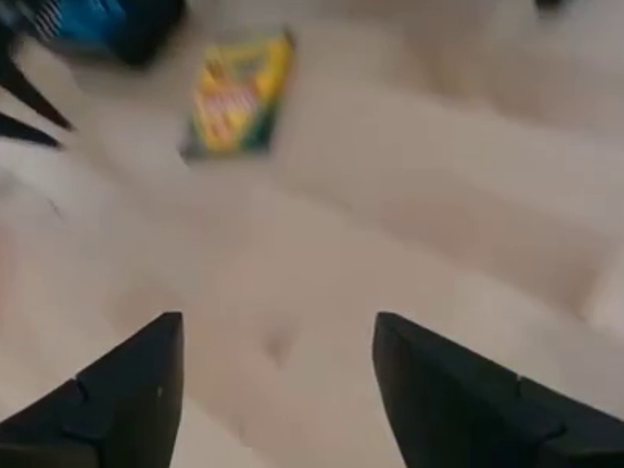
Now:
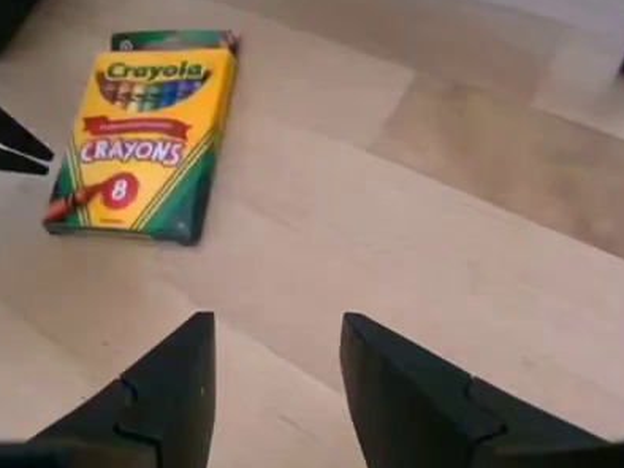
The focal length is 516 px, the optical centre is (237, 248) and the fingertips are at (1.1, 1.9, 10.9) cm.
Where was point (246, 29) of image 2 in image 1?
[300, 26]
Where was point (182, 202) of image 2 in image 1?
[257, 129]
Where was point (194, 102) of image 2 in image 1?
[264, 74]
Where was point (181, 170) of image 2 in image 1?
[256, 113]
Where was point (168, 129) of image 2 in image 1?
[249, 91]
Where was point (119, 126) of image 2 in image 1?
[221, 92]
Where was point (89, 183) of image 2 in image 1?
[205, 126]
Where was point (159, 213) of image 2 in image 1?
[244, 137]
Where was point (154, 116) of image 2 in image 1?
[241, 85]
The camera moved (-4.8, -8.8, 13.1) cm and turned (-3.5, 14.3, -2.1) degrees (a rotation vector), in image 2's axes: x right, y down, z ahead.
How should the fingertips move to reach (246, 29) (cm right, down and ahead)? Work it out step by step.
Same point in image 1: (300, 26)
Lens distortion: small
With the camera's turn undone = (300, 26) rotated by (3.5, -14.3, 2.1) degrees = (179, -12)
Parallax in x = 179 - 246 = -67 px
Pixels from centre = 179 - 237 = -58 px
Depth = (focal length * move right - pixels from centre * move ahead) / parallax = (516 * (-4.8) - (-58) * 13.1) / (-67) = (-2476.8 - (-759.8)) / (-67) = -1717 / (-67) = 25.6 cm
Right of the camera = (x - centre x) * depth / focal length = (246 - 237) * 25.6 / 516 = 0.4 cm
Down from the camera = (y - centre y) * depth / focal length = (29 - 248) * 25.6 / 516 = -10.9 cm
Offset = (right, down, depth) - fingertips = (0.4, -10.9, 25.6) - (1.1, 1.9, 10.9) = (-0.7, -12.8, 14.7) cm
Between the fingers? no
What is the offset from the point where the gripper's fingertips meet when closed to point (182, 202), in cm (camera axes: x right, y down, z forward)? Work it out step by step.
Same point in image 1: (257, 129)
Lens distortion: small
With the camera's turn undone = (257, 129) rotated by (3.5, -14.3, 2.1) degrees = (131, 91)
Parallax in y = 91 - 202 = -111 px
Pixels from centre = 91 - 248 = -157 px
Depth = (focal length * move down - pixels from centre * move ahead) / parallax = (516 * (-8.8) - (-157) * 13.1) / (-111) = (-4540.8 - (-2056.7)) / (-111) = -2484.1 / (-111) = 22.4 cm
Right of the camera = (x - centre x) * depth / focal length = (182 - 237) * 22.4 / 516 = -2.4 cm
Down from the camera = (y - centre y) * depth / focal length = (202 - 248) * 22.4 / 516 = -2.0 cm
Offset = (right, down, depth) - fingertips = (-2.4, -2.0, 22.4) - (1.1, 1.9, 10.9) = (-3.5, -3.9, 11.5) cm
Between the fingers? no
